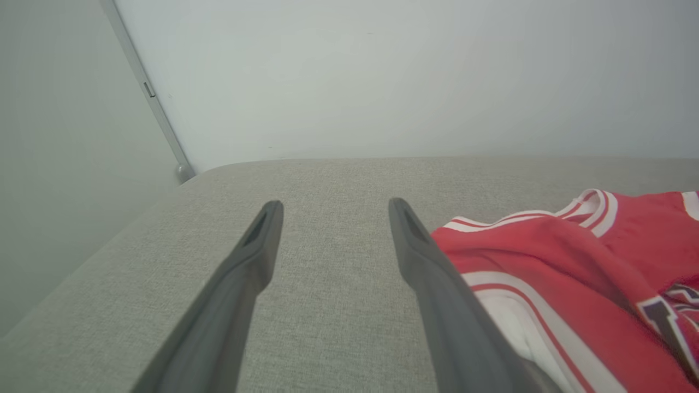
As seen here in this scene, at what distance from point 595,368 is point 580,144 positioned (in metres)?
0.560

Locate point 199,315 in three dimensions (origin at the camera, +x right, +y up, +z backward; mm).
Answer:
(-35, -30, -61)

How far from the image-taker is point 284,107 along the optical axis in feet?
2.036

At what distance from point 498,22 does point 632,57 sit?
0.239m

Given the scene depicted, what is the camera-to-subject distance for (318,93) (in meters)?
0.583

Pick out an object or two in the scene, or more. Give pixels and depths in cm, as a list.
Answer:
- pale wall [383, 82]: 54.2 cm

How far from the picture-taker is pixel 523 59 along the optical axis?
1.536ft

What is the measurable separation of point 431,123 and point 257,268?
550 millimetres

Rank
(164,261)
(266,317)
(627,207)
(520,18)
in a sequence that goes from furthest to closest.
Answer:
(520,18), (164,261), (627,207), (266,317)

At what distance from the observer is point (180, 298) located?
222 millimetres

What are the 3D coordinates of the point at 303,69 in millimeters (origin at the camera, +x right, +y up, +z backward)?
(-98, 249, -563)

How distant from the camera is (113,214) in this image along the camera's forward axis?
590 mm

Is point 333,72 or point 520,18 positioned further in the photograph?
point 333,72

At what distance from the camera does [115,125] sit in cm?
58.6

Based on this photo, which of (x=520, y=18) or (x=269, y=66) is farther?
(x=269, y=66)

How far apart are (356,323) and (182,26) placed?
2.270 ft

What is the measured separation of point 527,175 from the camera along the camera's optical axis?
31.7 centimetres

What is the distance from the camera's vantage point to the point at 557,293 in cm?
14.1
